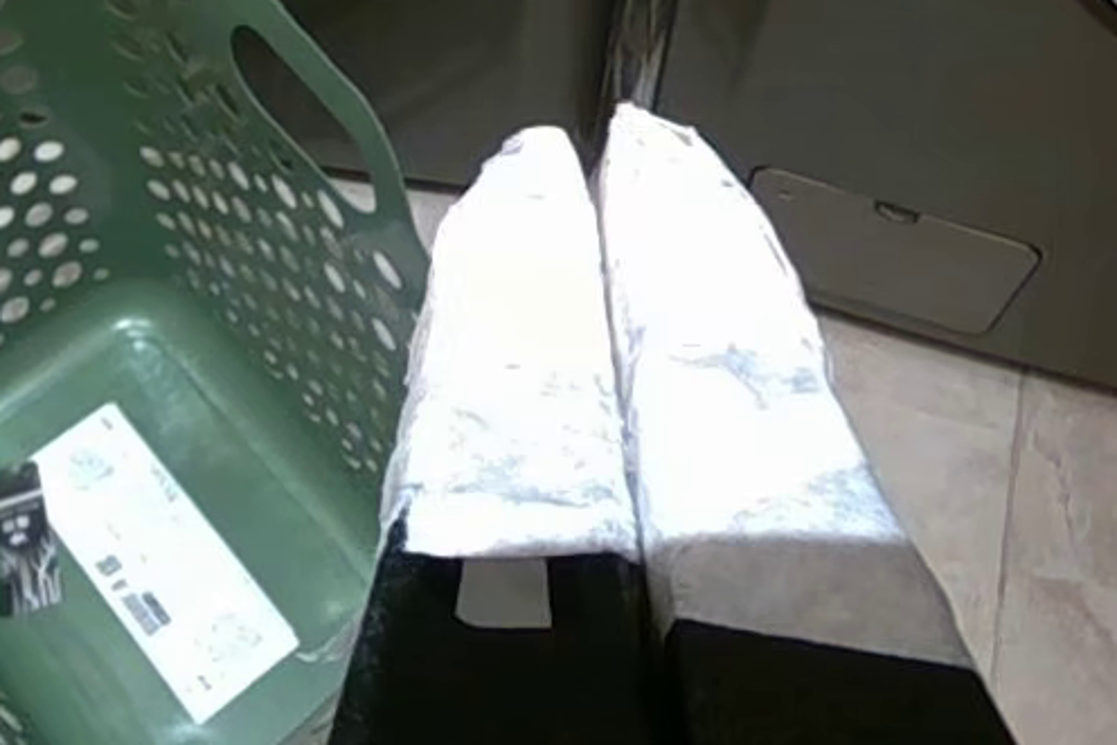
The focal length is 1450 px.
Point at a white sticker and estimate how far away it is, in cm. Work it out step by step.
Pixel: (201, 620)
Opposite edges: (63, 435), (251, 685)
Apparent size = √((251 - 63)² + (685 - 435)²) = 313 px
Physical size ≈ 19.3 cm
Depth = focal length · physical size / apparent size = 1450 · 19.3 / 313 = 89.4 cm
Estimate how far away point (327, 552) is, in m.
0.854
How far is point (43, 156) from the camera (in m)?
0.803
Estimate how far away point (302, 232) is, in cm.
71.2
